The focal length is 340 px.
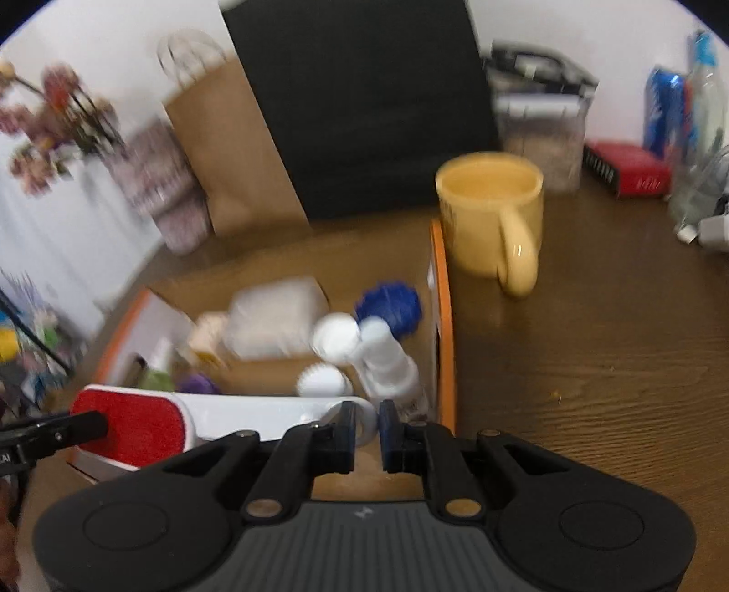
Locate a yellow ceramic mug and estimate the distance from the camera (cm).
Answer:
(495,218), 21.0 cm

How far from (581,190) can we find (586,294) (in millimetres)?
147

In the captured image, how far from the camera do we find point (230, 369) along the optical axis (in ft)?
0.892

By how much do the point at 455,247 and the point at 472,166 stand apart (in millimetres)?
68

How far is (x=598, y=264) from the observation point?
0.710 feet

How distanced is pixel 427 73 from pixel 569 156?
7.08 inches

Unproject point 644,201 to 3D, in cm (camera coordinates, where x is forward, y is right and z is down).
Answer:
(23.8, 28.2, -12.9)

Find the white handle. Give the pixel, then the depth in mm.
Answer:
[274,416], 144 mm

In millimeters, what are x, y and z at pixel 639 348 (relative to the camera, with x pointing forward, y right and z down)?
(168, 178, 13)

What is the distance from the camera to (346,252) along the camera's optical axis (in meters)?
0.296

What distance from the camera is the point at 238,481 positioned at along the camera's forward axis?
0.231 feet

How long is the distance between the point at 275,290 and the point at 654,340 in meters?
0.285

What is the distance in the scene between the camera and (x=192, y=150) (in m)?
0.462

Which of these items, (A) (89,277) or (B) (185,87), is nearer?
(B) (185,87)

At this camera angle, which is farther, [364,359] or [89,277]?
[89,277]

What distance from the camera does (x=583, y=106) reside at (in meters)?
0.255

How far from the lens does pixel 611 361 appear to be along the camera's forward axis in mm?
172

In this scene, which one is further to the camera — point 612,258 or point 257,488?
point 612,258

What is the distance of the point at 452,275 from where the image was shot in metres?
0.257
